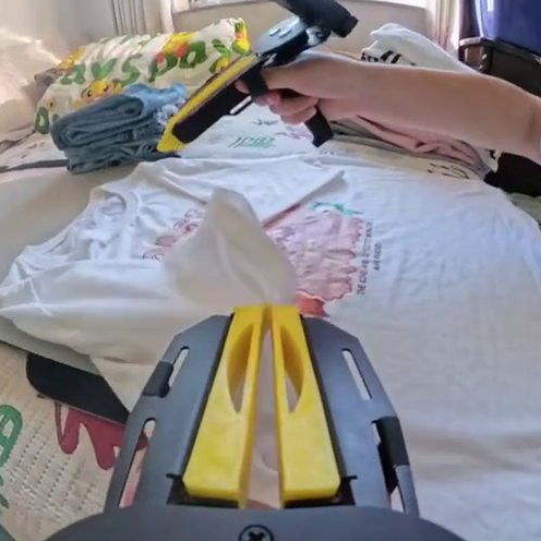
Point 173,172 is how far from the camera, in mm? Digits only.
533

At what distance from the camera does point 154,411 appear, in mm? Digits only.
72

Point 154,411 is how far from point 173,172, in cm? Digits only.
53.0

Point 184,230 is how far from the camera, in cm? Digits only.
37.2

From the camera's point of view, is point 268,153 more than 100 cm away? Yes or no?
no

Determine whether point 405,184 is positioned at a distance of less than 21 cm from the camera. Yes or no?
no

